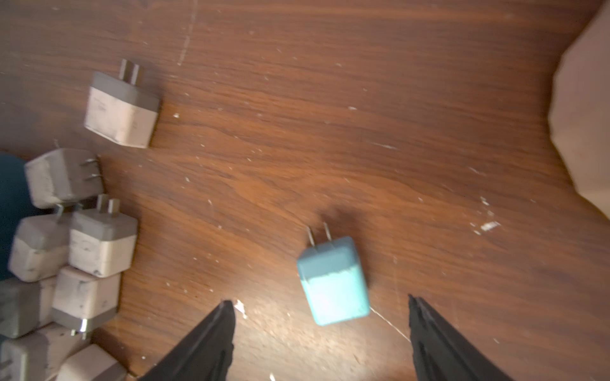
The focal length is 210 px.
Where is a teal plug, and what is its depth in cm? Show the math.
Location: (329, 266)
Endpoints: (301, 281), (361, 265)
Apparent size = √((361 - 301)² + (281 - 265)²) = 62 px
Physical size ≈ 4.0 cm
Depth = focal length · physical size / apparent size = 210 · 4.0 / 62 = 13.5 cm
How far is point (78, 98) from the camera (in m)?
0.20
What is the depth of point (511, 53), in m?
0.13
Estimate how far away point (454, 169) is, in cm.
14.1
